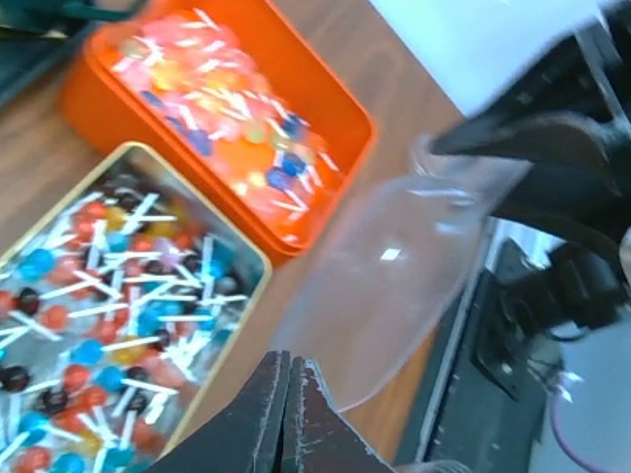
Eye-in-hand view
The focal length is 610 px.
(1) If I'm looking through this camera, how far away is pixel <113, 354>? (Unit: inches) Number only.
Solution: 13.0
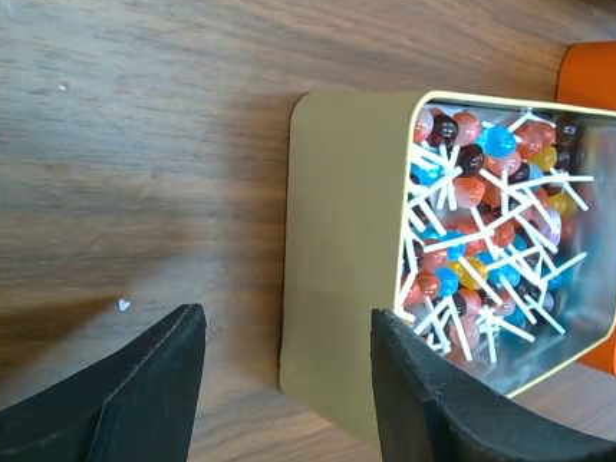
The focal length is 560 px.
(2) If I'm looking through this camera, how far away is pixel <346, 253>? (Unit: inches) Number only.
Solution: 6.5
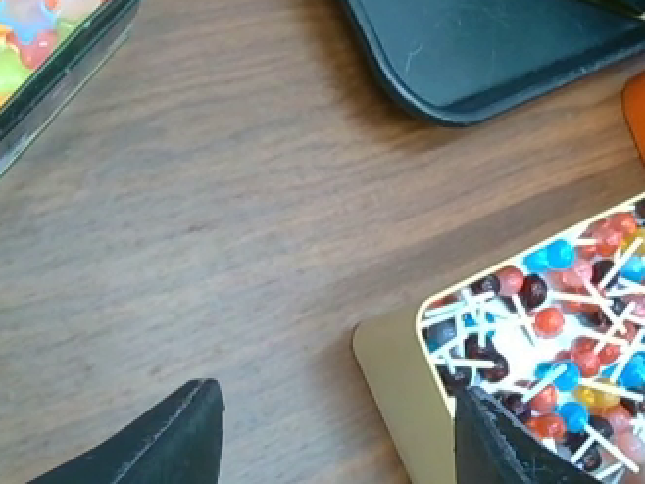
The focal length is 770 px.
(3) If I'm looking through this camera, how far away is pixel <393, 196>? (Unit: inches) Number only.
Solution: 12.9
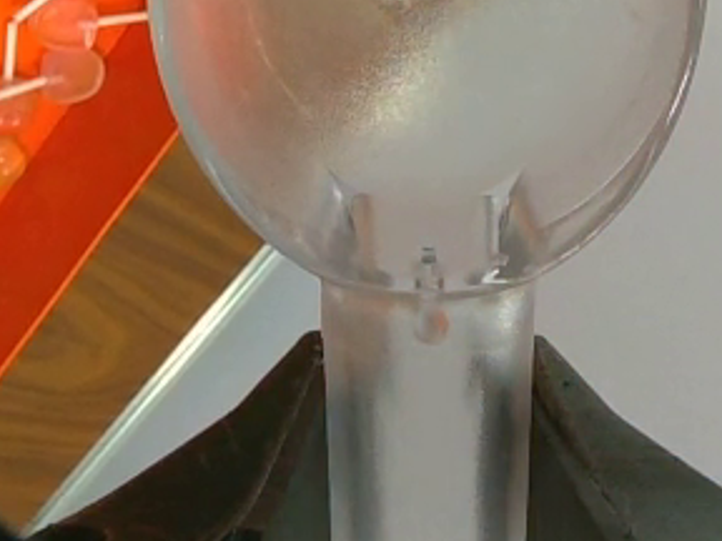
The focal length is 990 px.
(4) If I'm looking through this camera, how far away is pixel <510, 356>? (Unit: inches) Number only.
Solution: 4.5
